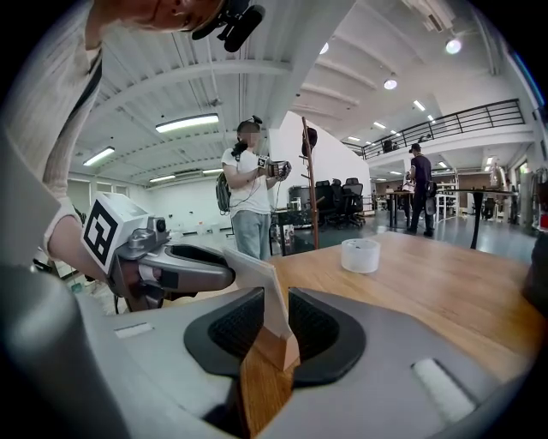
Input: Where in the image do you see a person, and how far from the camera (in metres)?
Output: (x=249, y=197), 1.00 m
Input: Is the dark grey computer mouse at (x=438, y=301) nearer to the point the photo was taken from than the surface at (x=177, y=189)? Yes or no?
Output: Not in view.
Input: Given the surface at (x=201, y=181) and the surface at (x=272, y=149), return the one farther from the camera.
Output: surface at (x=201, y=181)
